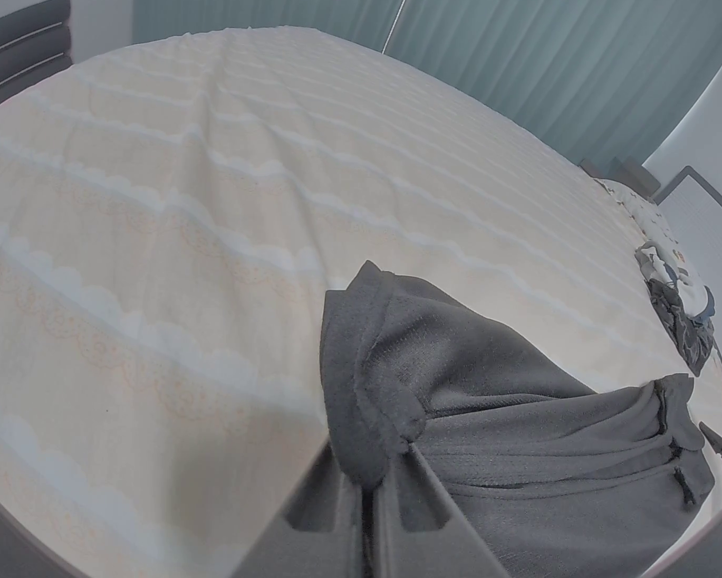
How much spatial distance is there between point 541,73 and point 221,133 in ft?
5.32

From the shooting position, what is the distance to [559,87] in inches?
40.05

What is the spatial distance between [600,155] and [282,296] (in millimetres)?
2029

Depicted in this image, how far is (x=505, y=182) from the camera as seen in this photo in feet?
1.30

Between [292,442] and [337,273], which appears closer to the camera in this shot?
[292,442]

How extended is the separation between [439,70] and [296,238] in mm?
1500

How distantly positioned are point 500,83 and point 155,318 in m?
1.67

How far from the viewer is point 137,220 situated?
0.441ft

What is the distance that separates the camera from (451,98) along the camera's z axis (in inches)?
27.82

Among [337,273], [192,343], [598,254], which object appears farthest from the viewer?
[598,254]

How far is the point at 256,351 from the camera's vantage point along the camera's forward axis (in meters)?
0.12

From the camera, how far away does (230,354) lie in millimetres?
118

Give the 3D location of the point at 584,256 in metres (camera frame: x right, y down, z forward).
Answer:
(0.360, -0.051, 0.362)

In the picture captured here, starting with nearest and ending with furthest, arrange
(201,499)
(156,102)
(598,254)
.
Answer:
1. (201,499)
2. (156,102)
3. (598,254)

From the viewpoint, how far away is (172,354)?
10.7 cm

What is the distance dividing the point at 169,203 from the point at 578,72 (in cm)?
180.7

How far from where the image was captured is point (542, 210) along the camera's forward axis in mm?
395

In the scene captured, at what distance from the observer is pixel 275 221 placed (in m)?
0.17

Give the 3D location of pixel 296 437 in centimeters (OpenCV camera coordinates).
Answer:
(-2.8, 6.4, 10.9)

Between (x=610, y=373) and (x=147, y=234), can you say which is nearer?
(x=147, y=234)

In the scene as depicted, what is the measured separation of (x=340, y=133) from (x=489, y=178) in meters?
0.24

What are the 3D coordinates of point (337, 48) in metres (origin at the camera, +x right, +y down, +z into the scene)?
(-0.076, -0.739, 0.670)

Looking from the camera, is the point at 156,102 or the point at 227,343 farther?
the point at 156,102
